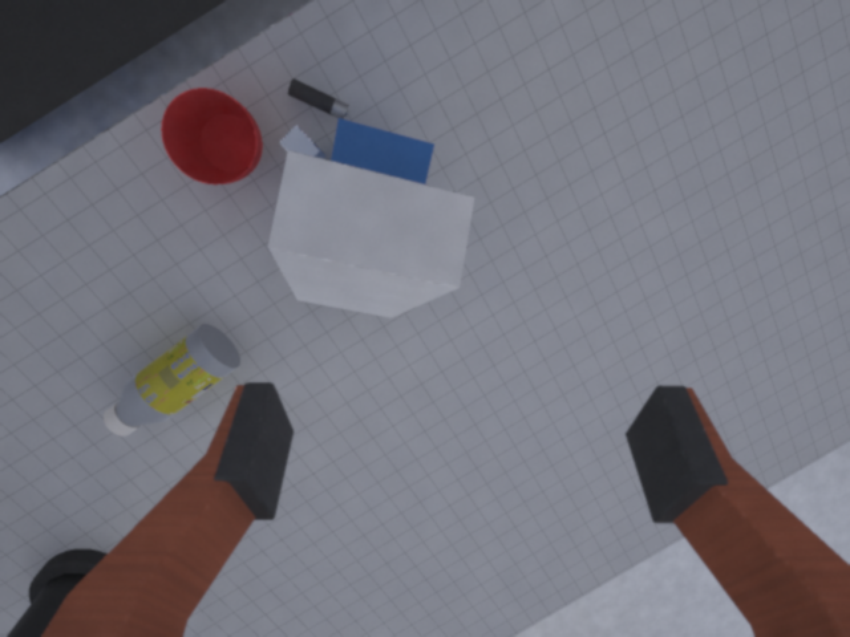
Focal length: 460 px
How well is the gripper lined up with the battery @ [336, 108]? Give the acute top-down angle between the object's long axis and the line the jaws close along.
23 deg
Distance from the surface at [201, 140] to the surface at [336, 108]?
12 cm
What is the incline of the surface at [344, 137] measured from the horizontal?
0 deg
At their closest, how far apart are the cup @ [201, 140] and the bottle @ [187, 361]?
13 cm
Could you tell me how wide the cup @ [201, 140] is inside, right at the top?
7 cm
